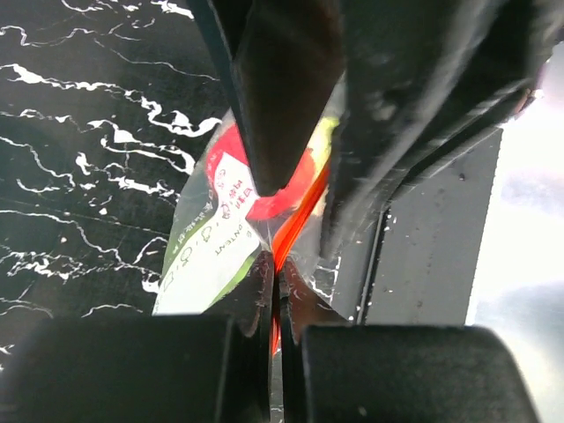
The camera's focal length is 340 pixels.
Query: I need to know which of the surface at (197, 246) and the surface at (52, 117) is farther from the camera. Reply in plain English.
Result: the surface at (52, 117)
Query: For the surface at (1, 175) and the surface at (329, 312), whose distance to the camera is larger? Reply in plain English.
Result: Probably the surface at (1, 175).
Query: Is the surface at (248, 297) farther from the camera than the surface at (514, 343), or is it the other way around? Reply in plain English.
Result: I think the surface at (514, 343).
Query: Check whether the distance from the camera to the surface at (228, 38) exceeds 200 millimetres.
Result: nope
Query: Give an estimate of the distance between the surface at (52, 117) and the surface at (329, 312). Report lengths in millimeters. Reply in plain English.
Result: About 381 millimetres, straight-line.
Query: What's the distance between the surface at (197, 246) and the surface at (248, 297), in millimeters? Reply in plain English.
Result: It comes to 99 millimetres.
